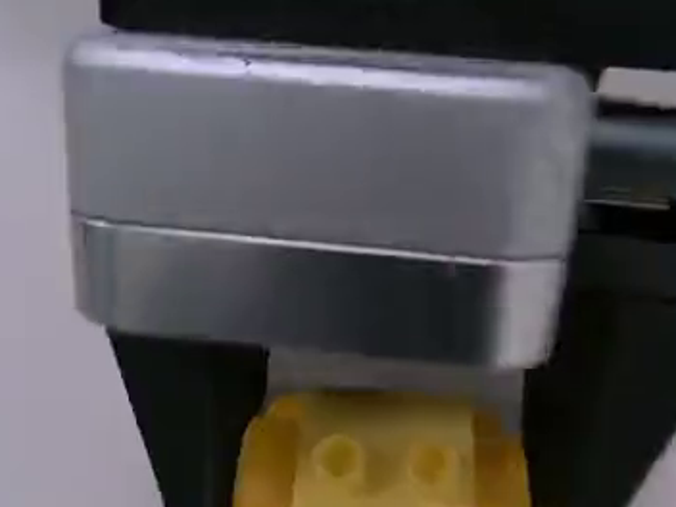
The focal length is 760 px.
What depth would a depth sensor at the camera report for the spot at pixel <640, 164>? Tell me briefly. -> Close to 6.3 cm.
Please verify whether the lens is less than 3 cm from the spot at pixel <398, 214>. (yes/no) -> no
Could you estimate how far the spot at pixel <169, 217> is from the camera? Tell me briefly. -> Somewhere near 5.7 cm.
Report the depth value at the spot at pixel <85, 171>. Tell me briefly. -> About 5.7 cm.
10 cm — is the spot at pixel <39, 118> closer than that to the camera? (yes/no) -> no
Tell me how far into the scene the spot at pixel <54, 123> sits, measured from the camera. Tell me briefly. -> Depth: 24.5 cm.
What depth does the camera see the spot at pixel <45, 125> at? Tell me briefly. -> Approximately 24.5 cm.
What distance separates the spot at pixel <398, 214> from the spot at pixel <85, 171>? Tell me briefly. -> I get 2.4 cm.
